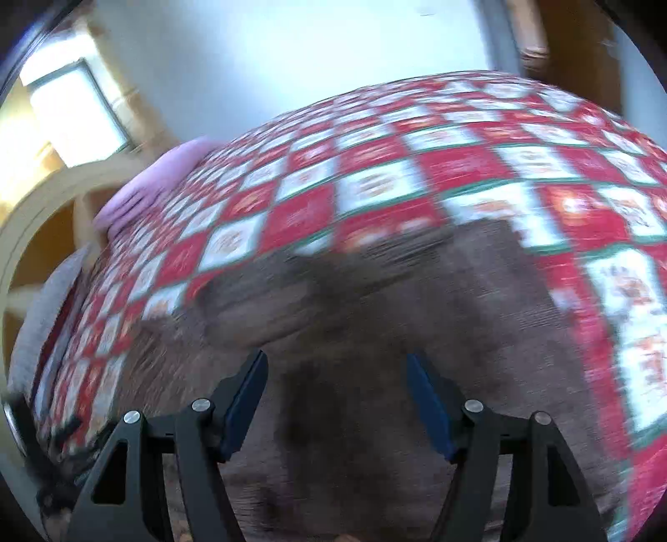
[request] What's the range from the camera to the spot at pixel [481, 189]?
[reply] About 191 millimeters.
[request] From this vantage point, how far off is the spot at pixel [442, 113]?
[reply] About 343 millimeters.
[request] Of the spot at pixel [502, 382] and the spot at pixel [256, 195], which is a longer way from the camera?
[reply] The spot at pixel [256, 195].
[request] Estimate depth: the spot at pixel [319, 480].
[reply] About 103 millimeters.
[request] Distance of the spot at pixel [528, 340] from camera < 49 millimeters?
[reply] No.
[request] Along the viewing direction, how far away is the spot at pixel [470, 314]?
[reply] About 123 millimeters.
[request] Now find how far the spot at pixel [470, 314] is from the spot at pixel [319, 480].
[reply] About 117 millimeters.
